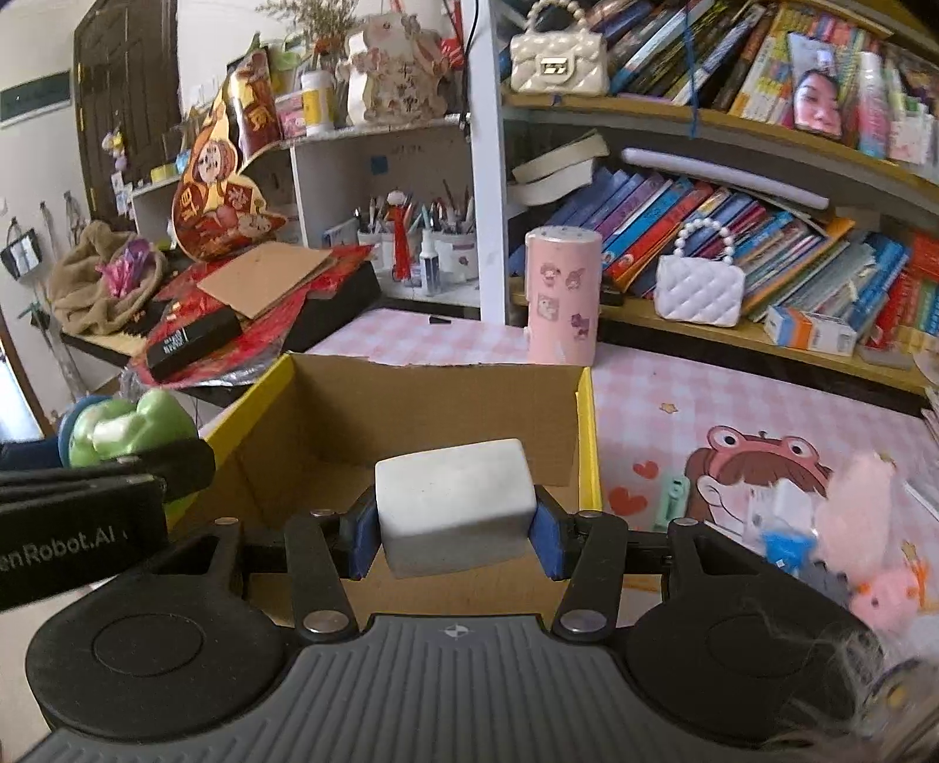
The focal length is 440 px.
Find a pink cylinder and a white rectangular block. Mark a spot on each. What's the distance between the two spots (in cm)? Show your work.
Pink cylinder: at (564, 294), depth ≈ 47.1 cm
White rectangular block: at (455, 505), depth ≈ 12.1 cm
Offset in the image plane ≈ 18.5 cm
Depth offset = 47.1 - 12.1 = 35.0 cm
Distance = √(offset in the image plane² + depth offset²) = √(18.5² + 35.0²) = 39.6 cm
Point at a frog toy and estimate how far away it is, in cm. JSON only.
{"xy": [132, 429], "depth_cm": 11.8}
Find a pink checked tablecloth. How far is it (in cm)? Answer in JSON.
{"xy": [646, 399], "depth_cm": 47.0}
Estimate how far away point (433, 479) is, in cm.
12.7
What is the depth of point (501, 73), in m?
0.481
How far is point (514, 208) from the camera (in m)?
0.603
